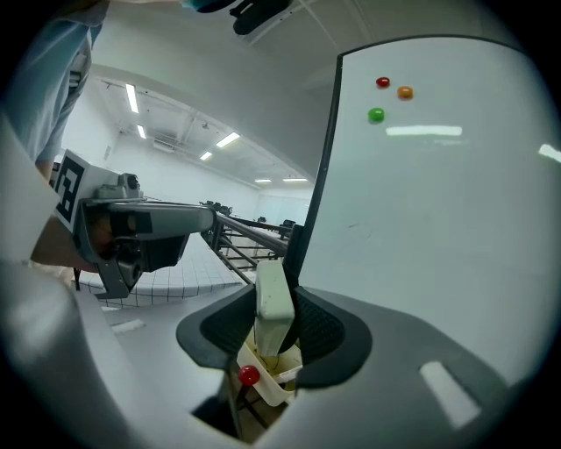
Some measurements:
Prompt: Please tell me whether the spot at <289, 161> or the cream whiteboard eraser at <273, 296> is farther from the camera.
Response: The spot at <289, 161>.

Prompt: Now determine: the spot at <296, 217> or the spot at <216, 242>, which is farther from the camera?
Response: The spot at <296, 217>.

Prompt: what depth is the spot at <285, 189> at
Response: 16.5 feet.

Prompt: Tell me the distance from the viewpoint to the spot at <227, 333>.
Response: 0.2 feet.

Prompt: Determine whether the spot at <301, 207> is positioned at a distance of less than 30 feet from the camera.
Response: Yes.

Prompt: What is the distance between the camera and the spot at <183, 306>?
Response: 1.6 feet.

